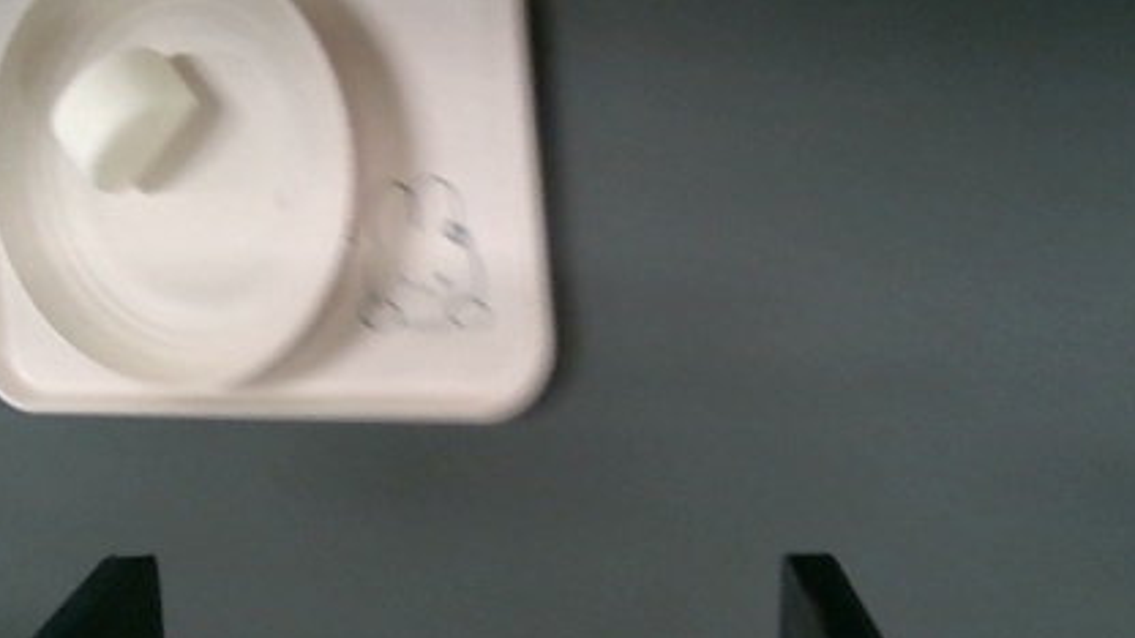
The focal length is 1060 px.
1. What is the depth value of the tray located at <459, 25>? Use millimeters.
428 mm.
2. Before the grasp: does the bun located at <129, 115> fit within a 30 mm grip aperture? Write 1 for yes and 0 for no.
0
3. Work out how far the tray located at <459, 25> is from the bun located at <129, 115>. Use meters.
0.159 m.
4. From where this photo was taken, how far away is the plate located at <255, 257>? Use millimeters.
474 mm.
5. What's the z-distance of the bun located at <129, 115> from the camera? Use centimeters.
47.0 cm.
